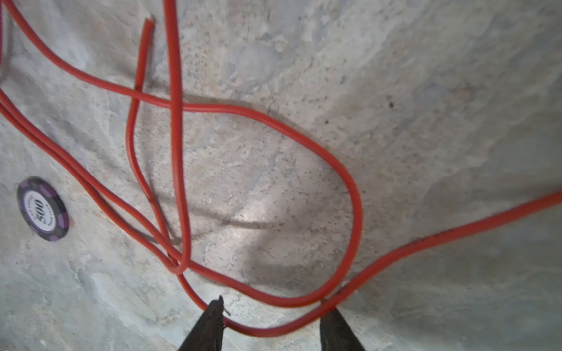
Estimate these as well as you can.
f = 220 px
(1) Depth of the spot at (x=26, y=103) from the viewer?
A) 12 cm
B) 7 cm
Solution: A
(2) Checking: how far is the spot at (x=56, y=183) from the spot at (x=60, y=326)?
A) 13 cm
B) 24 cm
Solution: A
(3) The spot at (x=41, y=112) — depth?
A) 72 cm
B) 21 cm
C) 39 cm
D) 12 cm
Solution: D
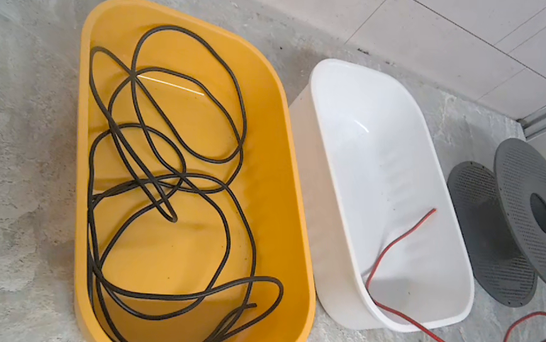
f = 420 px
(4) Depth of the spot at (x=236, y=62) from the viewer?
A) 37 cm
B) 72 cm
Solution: A
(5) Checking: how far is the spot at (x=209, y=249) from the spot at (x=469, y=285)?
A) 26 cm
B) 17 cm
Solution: A
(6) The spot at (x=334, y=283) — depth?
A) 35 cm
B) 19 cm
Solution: A
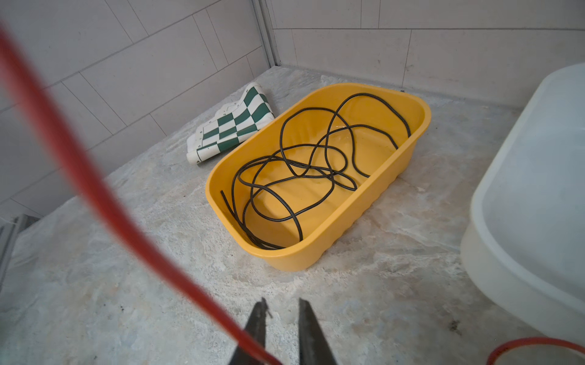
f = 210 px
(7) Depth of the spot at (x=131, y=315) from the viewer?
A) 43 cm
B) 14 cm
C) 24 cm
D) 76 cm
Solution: C
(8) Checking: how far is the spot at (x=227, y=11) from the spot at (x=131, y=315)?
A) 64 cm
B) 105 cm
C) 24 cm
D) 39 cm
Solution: A
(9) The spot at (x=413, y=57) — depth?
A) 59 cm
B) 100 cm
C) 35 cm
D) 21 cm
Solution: C
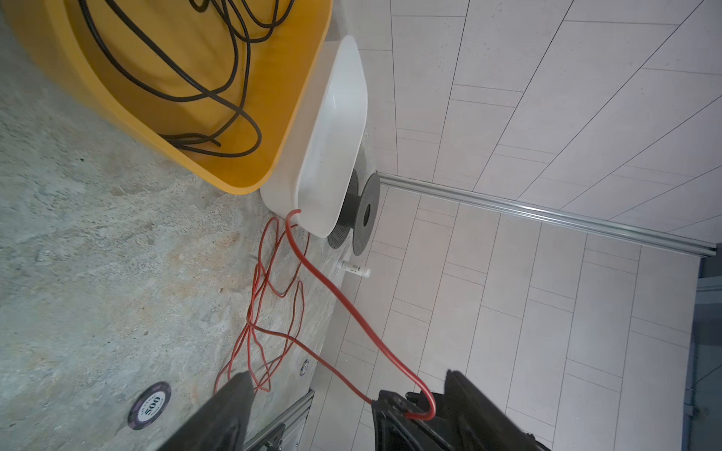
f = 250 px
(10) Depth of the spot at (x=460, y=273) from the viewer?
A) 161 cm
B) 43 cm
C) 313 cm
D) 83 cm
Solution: D
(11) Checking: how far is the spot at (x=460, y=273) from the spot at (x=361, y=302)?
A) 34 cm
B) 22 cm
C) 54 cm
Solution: A
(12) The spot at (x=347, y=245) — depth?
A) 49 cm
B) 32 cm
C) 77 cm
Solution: C
